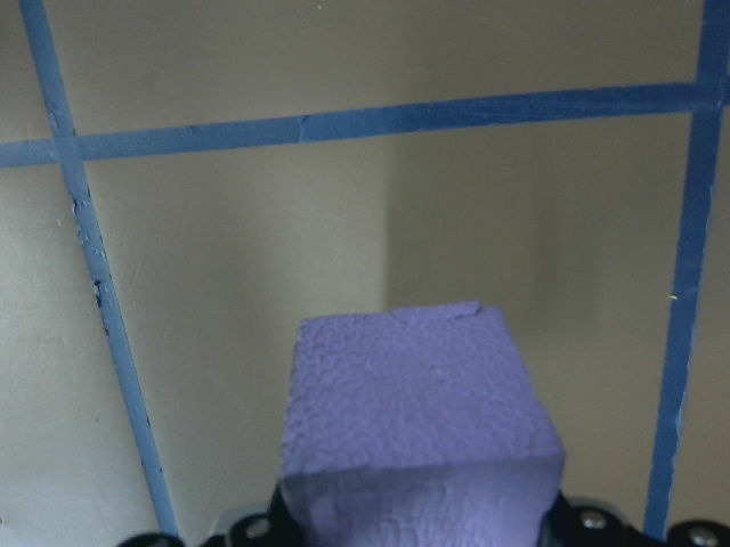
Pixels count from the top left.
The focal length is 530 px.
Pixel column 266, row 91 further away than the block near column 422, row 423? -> Yes.
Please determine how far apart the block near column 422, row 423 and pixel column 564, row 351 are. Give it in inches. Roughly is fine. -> Around 5 inches.
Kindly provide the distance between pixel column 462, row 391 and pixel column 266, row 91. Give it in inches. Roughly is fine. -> Around 5 inches.
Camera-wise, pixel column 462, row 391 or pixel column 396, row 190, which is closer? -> Pixel column 462, row 391.
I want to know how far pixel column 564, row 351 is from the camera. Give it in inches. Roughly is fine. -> Around 8 inches.
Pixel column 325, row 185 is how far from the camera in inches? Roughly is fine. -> Around 8 inches.
